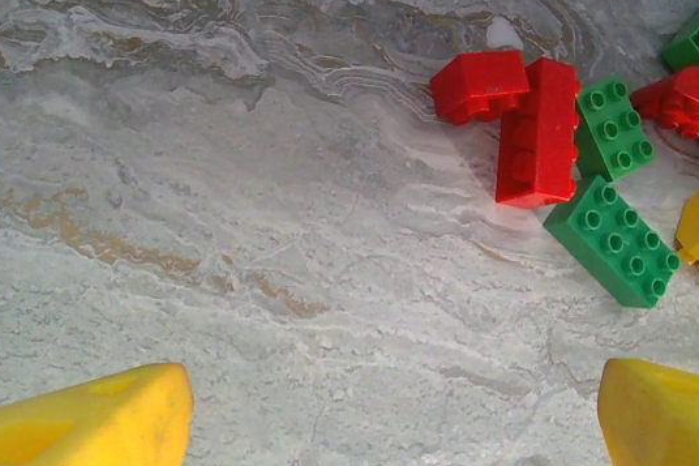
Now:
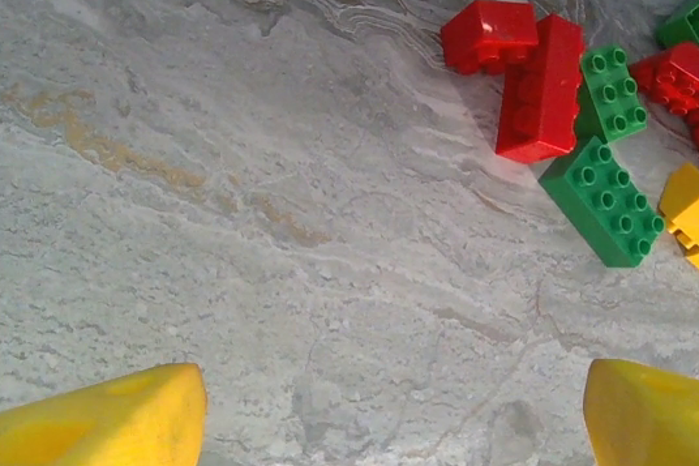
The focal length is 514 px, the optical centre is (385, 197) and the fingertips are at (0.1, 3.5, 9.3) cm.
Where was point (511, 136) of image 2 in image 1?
[510, 184]
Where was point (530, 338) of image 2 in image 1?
[544, 389]
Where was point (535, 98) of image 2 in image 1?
[531, 144]
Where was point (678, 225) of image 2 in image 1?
[697, 256]
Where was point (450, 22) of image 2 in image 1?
[439, 74]
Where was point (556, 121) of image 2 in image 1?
[553, 168]
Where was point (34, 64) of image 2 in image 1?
[27, 167]
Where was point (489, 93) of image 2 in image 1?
[486, 139]
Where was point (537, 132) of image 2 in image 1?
[534, 182]
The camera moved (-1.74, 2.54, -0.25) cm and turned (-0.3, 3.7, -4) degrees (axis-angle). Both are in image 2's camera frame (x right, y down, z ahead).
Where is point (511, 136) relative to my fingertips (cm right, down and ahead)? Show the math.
In image 1: (510, 184)
Lens distortion: small
With the camera's turn undone = (510, 184) rotated by (0.3, -3.7, 4) degrees = (476, 189)
Parallax in y = 189 - 136 = 53 px
Pixels from centre = 189 - 197 = -8 px
Depth = (focal length * move down - pixels from centre * move ahead) / parallax = (514 * 2.54 - (-8) * (-0.25)) / 53 = (1305.56 - 2) / 53 = 1303.56 / 53 = 24.6 cm
Right of the camera = (x - centre x) * depth / focal length = (511 - 385) * 24.6 / 514 = 6.0 cm
Down from the camera = (y - centre y) * depth / focal length = (136 - 197) * 24.6 / 514 = -2.9 cm
From the fingertips = (right, down, depth) - fingertips = (6.0, -2.9, 24.6) - (0.1, 3.5, 9.3) = (5.9, -6.4, 15.3) cm
Between the fingers? no
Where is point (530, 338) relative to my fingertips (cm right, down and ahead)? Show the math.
In image 1: (544, 389)
Lens distortion: small
With the camera's turn undone = (544, 389) rotated by (0.3, -3.7, 4) degrees = (495, 392)
Parallax in y = 392 - 338 = 54 px
Pixels from centre = 392 - 197 = 195 px
Depth = (focal length * move down - pixels from centre * move ahead) / parallax = (514 * 2.54 - 195 * (-0.25)) / 54 = (1305.56 - (-48.75)) / 54 = 1354.31 / 54 = 25.1 cm
Right of the camera = (x - centre x) * depth / focal length = (530 - 385) * 25.1 / 514 = 7.1 cm
Down from the camera = (y - centre y) * depth / focal length = (338 - 197) * 25.1 / 514 = 6.9 cm
From the fingertips = (right, down, depth) - fingertips = (7.1, 6.9, 25.1) - (0.1, 3.5, 9.3) = (7.0, 3.4, 15.8) cm
Between the fingers? no
